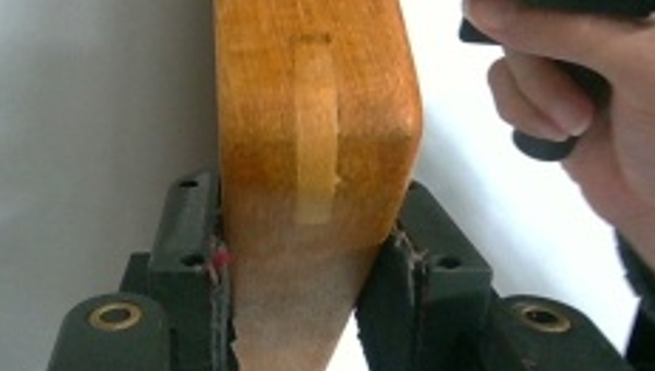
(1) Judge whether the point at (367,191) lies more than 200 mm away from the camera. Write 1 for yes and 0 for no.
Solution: 0
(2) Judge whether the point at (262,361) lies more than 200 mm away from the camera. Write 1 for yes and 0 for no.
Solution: 0
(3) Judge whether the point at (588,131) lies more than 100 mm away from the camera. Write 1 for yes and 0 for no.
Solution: 1
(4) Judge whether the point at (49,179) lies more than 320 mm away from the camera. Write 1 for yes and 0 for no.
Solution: 0
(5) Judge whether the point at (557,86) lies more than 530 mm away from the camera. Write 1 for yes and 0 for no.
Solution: 0
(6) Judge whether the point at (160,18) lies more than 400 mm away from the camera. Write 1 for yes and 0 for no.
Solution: 0
